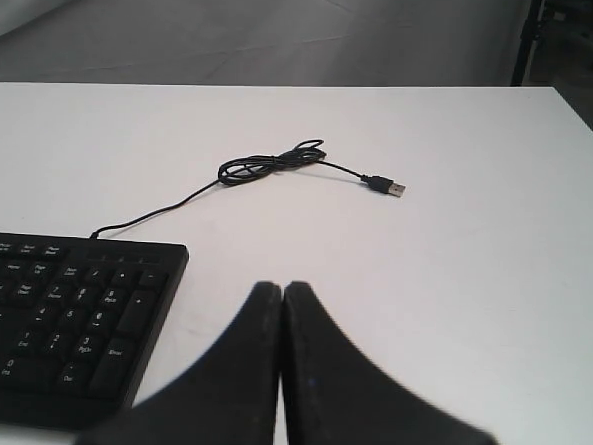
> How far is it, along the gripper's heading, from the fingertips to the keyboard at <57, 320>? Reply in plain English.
It's 173 millimetres.
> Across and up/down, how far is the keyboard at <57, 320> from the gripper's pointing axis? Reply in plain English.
Move the gripper 139 millimetres to the left and 107 millimetres down.
